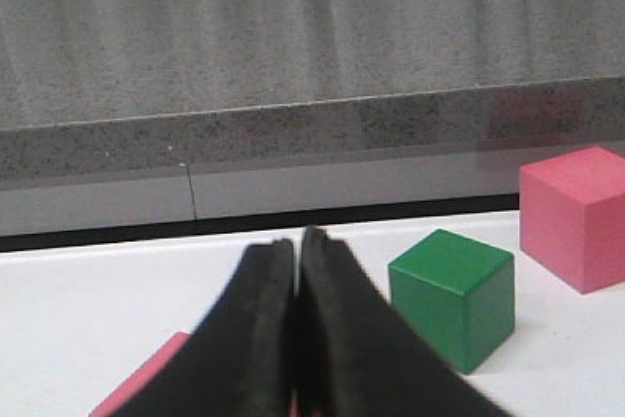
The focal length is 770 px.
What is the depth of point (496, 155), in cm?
54.9
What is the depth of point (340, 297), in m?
0.099
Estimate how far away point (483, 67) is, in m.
0.561
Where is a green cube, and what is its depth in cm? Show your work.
Pixel: (453, 281)
Endpoints: (417, 243), (506, 337)
Span in pixels = √((506 - 417)² + (337 - 243)²) = 129 px
Physical span ≈ 6.8 cm
Depth = focal length · physical span / span in pixels = 770 · 6.8 / 129 = 40.6 cm
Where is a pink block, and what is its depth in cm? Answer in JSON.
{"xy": [594, 206], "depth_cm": 43.7}
